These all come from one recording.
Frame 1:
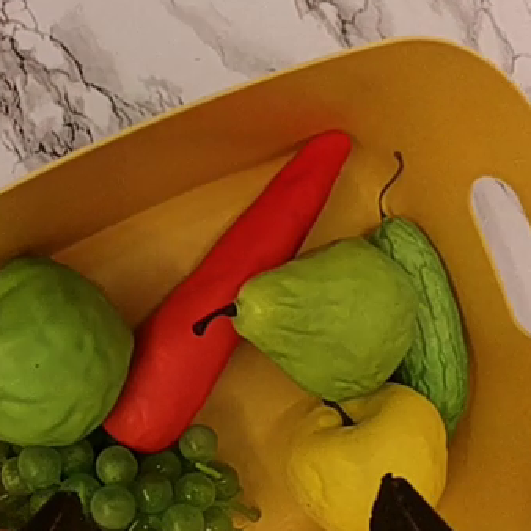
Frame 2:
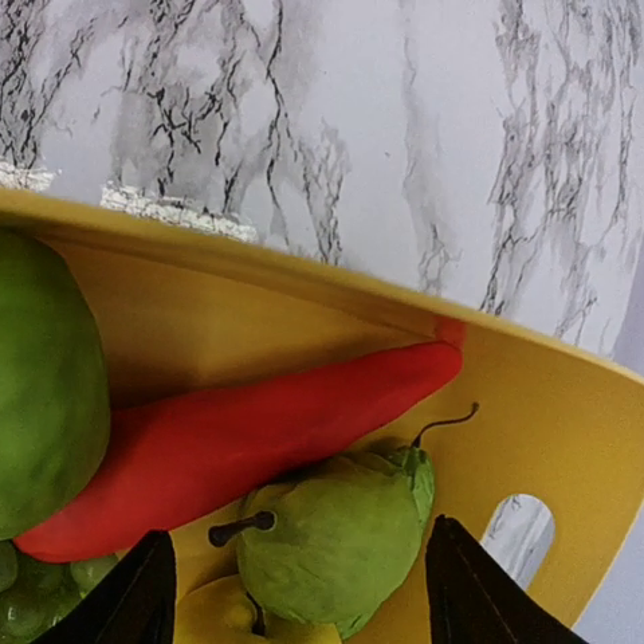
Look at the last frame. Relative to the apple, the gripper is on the right.
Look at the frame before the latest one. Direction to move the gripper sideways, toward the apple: right.
